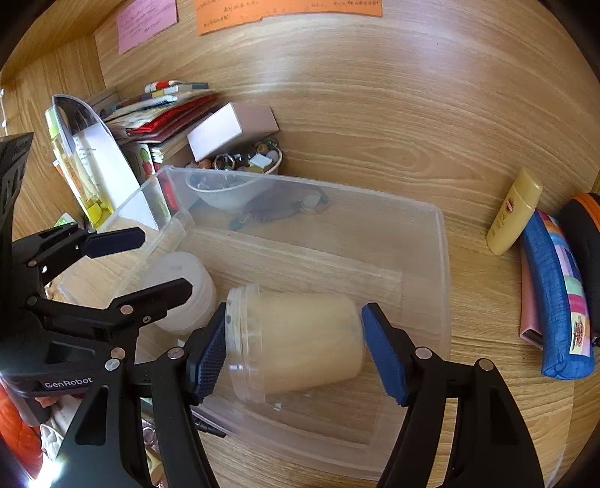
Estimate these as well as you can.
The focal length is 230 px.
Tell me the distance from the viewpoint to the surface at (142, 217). Looks like 19.1 centimeters.
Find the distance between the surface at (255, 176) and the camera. The camera is 17.5 centimeters from the surface at (255, 176).
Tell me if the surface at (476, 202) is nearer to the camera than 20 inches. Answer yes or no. Yes.
